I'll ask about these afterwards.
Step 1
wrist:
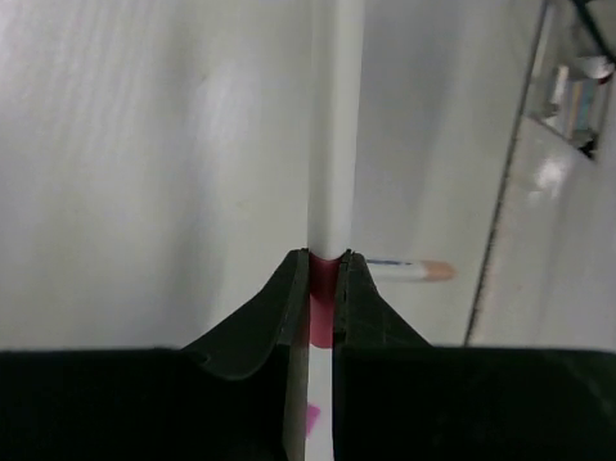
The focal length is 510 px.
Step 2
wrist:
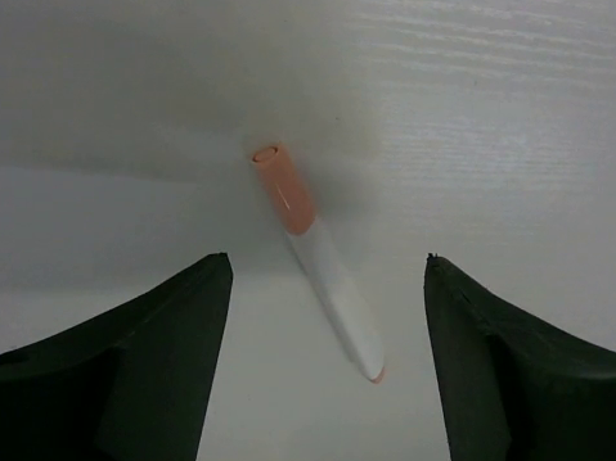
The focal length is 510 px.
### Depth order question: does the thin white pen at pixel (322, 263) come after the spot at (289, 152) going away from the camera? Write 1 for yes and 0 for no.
1

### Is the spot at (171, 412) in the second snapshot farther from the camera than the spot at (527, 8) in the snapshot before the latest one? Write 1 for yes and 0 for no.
0

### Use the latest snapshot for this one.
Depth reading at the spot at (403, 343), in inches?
8.9

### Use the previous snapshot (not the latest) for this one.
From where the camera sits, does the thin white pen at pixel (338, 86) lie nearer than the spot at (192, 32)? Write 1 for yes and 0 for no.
1

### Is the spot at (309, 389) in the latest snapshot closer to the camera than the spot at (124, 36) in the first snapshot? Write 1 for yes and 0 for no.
0

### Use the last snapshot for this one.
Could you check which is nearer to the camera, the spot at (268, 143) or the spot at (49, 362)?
spot at (49, 362)

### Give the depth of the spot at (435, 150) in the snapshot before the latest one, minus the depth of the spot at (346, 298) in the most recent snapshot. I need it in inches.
3.8

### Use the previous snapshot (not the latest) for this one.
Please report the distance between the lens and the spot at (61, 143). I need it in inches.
7.3

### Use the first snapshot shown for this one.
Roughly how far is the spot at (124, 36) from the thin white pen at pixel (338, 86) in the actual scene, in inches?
4.3

